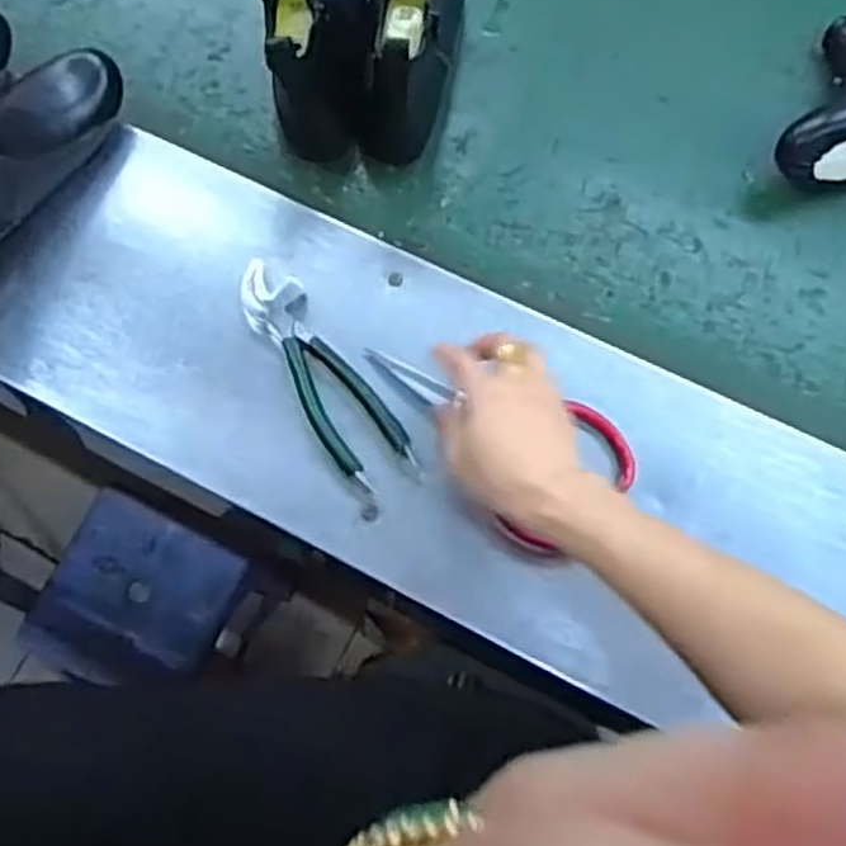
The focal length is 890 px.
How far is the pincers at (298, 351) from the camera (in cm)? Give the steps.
Edges: (262, 261), (398, 457)
Physical size ≈ 17.3 cm
Apparent size = √((398 - 262)² + (457 - 261)²) = 239 px
Distance = focal length × physical size / apparent size = 890 × 17.3 / 239 = 64.4 cm
